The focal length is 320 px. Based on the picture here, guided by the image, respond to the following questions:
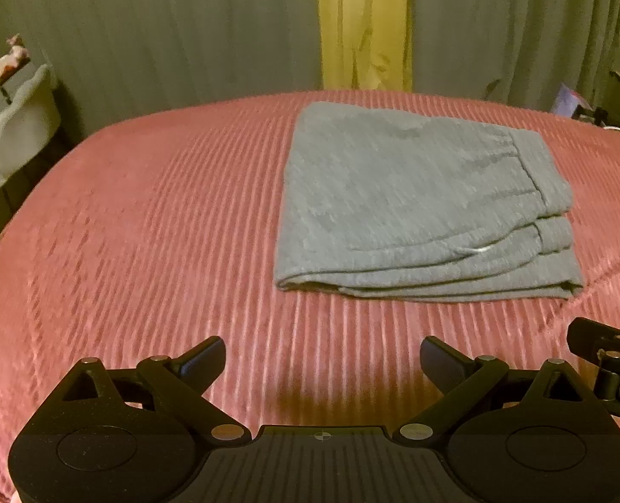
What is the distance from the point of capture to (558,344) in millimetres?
233

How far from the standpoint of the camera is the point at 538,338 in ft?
0.780

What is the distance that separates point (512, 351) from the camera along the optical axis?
23.4cm

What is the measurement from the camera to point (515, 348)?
0.235 metres

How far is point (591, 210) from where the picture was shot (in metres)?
0.319
